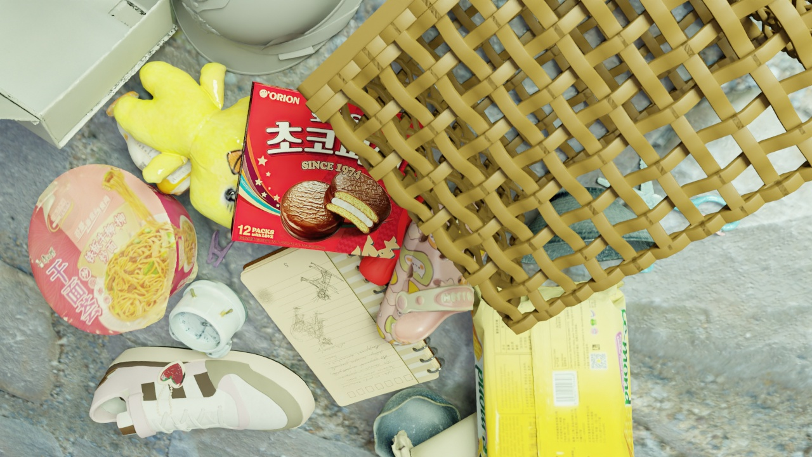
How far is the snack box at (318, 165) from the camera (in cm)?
52.2
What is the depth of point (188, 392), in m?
0.694
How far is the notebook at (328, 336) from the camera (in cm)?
69.2
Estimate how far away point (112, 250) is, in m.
0.600
